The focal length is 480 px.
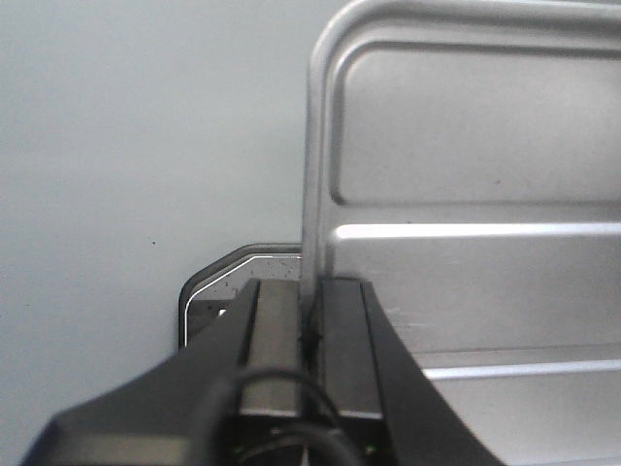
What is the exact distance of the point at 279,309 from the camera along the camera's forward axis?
0.105 metres

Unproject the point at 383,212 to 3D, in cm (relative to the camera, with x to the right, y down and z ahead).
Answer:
(2.1, 0.0, 12.2)

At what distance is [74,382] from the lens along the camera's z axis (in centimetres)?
88.6

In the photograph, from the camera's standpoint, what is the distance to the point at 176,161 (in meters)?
0.884

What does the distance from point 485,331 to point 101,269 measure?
88.6cm

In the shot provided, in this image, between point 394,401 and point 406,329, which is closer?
point 394,401

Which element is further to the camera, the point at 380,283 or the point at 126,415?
the point at 380,283

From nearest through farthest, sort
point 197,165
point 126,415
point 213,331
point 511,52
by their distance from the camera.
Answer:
1. point 126,415
2. point 213,331
3. point 511,52
4. point 197,165

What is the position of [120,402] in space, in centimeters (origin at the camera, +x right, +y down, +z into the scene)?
(-2.5, 2.6, 6.7)

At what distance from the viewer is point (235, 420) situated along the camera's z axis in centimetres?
7.3

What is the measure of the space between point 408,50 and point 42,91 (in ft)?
2.903

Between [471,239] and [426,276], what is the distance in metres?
0.015

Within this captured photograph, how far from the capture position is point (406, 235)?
0.407 ft

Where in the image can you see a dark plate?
(228, 282)

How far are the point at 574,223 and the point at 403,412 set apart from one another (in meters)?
0.088

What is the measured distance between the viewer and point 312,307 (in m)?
0.112

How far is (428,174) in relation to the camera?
0.397ft

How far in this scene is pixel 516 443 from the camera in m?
0.157
